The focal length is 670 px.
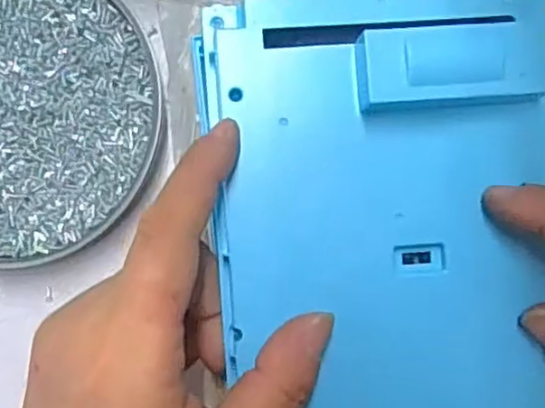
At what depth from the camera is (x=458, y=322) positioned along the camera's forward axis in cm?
23.1

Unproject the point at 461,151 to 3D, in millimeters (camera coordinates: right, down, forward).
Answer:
(64, -18, 228)

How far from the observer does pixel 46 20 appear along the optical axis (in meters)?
0.298

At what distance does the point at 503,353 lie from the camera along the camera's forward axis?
9.07 inches

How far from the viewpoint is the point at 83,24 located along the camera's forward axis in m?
0.296

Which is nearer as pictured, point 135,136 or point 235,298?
point 235,298

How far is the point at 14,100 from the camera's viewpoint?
0.303m

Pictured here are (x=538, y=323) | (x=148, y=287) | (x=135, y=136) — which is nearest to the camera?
(x=148, y=287)

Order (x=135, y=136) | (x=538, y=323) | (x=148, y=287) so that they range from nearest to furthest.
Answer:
(x=148, y=287) < (x=538, y=323) < (x=135, y=136)

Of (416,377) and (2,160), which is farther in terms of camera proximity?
(2,160)

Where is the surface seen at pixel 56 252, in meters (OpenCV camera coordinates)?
(-0.097, 0.022, 0.295)

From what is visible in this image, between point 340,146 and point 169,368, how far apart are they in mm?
92

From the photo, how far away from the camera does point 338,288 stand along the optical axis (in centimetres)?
22.8

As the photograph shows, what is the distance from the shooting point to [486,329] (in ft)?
0.757

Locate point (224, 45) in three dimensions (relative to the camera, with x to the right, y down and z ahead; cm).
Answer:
(-1.6, -5.4, 22.7)

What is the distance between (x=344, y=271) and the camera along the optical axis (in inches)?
9.00

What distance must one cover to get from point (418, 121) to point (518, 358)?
88 mm

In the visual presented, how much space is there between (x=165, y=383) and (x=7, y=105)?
173 mm

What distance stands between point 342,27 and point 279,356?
11.2 centimetres

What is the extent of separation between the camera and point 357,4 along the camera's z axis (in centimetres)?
23.1

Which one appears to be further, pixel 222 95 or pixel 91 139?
pixel 91 139

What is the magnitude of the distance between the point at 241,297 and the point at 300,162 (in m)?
0.050

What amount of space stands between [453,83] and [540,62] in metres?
0.035
